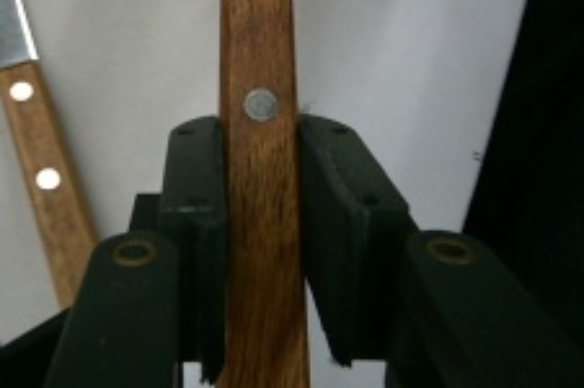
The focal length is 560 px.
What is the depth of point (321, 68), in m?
0.183
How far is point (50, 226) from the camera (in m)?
0.153
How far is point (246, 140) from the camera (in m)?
0.085
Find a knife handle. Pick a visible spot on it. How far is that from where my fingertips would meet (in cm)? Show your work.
Where the fingertips would meet: pixel (259, 162), depth ≈ 11.4 cm
Knife handle: pixel (60, 208), depth ≈ 15.5 cm
Forward = object depth - fingertip depth = 15.5 - 11.4 = 4.1 cm
Right of the fingertips ≈ -5.1 cm
Down from the fingertips ≈ 1.5 cm
Distance = √(forward² + right² + down²) = √(4.1² + (-5.1)² + 1.5²) = 6.7 cm
